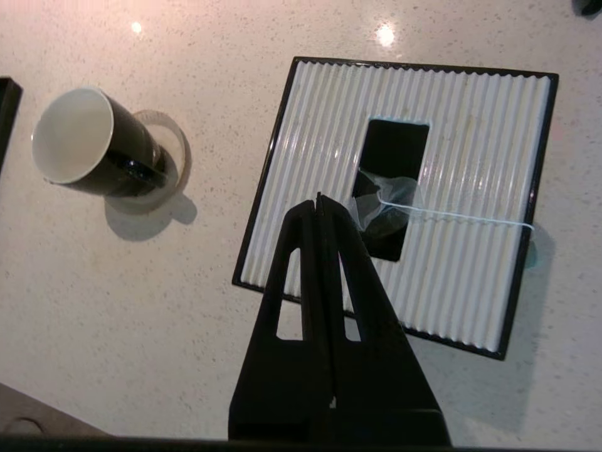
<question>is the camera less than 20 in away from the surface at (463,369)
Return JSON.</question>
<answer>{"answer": true}</answer>
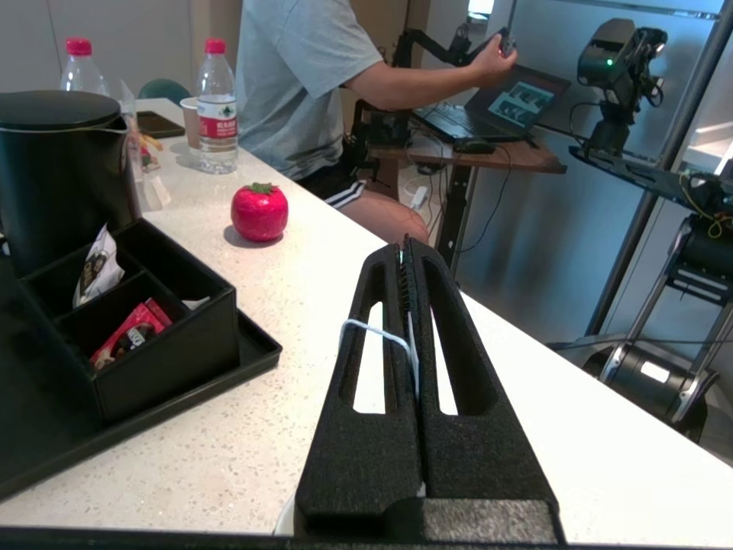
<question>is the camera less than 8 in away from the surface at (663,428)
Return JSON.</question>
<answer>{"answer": false}</answer>
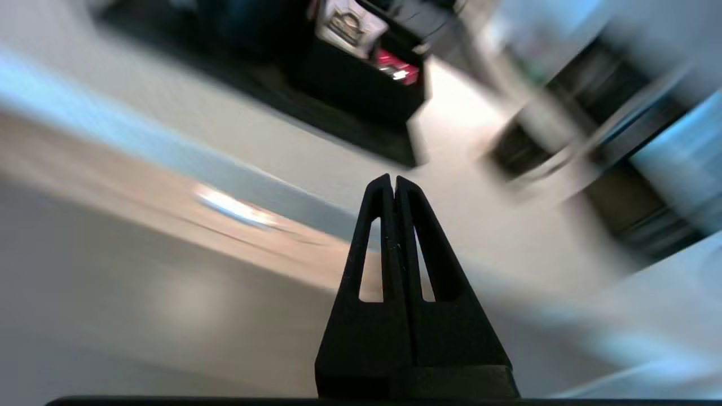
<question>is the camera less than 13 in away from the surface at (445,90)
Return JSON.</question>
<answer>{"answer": false}</answer>
